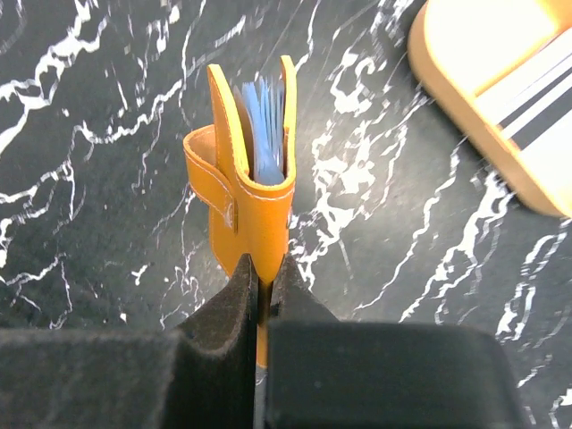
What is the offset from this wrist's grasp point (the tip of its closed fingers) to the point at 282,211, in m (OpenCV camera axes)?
(0.005, -0.020, -0.032)

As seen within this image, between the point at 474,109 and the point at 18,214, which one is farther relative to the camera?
the point at 18,214

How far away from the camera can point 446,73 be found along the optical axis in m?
0.23

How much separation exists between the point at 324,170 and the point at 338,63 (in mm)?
75

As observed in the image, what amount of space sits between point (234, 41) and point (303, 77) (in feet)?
0.17

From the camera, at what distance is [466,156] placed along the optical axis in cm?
28.1

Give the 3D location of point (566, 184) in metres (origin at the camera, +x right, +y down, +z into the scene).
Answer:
(0.200, -0.021, 0.272)

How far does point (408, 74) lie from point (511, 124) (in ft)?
0.25

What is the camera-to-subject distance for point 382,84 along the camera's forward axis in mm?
274

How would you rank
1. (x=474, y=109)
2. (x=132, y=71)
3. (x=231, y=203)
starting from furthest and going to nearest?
(x=132, y=71) > (x=474, y=109) > (x=231, y=203)

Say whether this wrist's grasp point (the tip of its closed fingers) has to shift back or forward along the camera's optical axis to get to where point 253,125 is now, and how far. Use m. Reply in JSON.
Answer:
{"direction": "back", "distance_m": 0.028}

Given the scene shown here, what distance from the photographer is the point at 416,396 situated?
1.16 inches

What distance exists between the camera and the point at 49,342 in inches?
1.28

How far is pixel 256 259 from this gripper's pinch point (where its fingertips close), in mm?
20

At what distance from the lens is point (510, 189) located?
0.28 m

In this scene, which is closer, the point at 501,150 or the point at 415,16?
the point at 501,150

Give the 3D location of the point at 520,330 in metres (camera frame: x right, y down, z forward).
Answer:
(0.182, 0.090, 0.295)

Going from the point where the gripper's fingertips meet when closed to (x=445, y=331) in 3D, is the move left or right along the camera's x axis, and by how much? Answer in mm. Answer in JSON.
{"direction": "right", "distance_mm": 20}

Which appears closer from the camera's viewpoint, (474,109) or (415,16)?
(474,109)

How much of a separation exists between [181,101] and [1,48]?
5.00 inches

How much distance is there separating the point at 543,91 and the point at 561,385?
22.8cm

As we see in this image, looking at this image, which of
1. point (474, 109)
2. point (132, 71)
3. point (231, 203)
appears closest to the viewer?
point (231, 203)

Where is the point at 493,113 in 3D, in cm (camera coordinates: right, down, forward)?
(13.7, -6.6, 25.2)

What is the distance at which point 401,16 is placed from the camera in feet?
0.89

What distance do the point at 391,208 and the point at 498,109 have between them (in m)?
0.10

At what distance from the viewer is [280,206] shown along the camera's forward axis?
0.378 ft

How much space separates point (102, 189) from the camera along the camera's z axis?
0.909ft
